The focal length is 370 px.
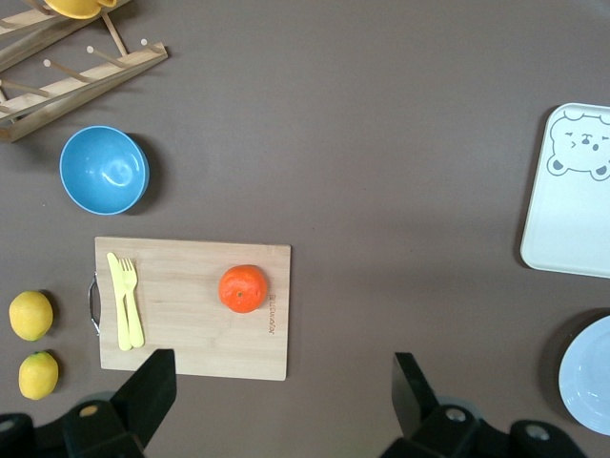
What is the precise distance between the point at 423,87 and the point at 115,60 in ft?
1.537

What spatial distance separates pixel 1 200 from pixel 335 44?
0.617m

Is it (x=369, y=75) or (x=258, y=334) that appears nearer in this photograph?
(x=369, y=75)

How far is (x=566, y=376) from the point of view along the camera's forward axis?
624 millimetres

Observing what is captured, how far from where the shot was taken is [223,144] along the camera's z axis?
60.2 centimetres

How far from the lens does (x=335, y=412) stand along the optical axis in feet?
2.179

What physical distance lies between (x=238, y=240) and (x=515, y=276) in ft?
1.544

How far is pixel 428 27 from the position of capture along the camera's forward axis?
56.7cm

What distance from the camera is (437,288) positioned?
24.67 inches

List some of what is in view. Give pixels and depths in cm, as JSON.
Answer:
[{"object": "orange", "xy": [243, 289], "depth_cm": 56.7}, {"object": "pale lavender plate", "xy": [591, 378], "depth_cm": 62.9}]

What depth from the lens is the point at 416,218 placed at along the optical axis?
0.611 m

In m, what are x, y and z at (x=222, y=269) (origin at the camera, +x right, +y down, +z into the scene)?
(-0.143, 0.061, 0.621)

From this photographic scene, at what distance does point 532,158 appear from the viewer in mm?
591

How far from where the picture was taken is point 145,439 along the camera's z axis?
0.122 m

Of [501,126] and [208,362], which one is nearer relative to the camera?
[501,126]

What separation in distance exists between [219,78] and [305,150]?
0.177 m

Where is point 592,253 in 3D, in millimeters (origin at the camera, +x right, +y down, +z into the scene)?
(469, 33, 604)
